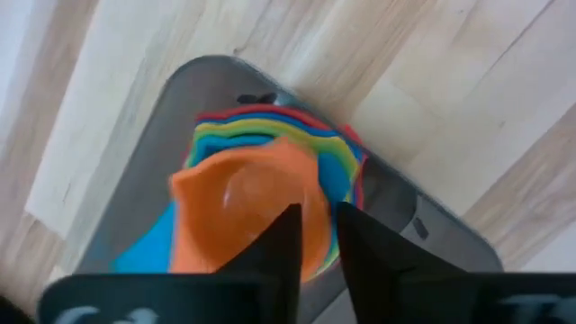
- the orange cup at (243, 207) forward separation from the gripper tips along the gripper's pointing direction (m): 0.023
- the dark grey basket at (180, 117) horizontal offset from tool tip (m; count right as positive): -0.084
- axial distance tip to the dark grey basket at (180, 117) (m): 0.097
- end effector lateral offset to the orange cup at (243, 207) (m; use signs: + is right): -0.032
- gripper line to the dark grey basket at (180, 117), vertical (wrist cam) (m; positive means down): -0.019
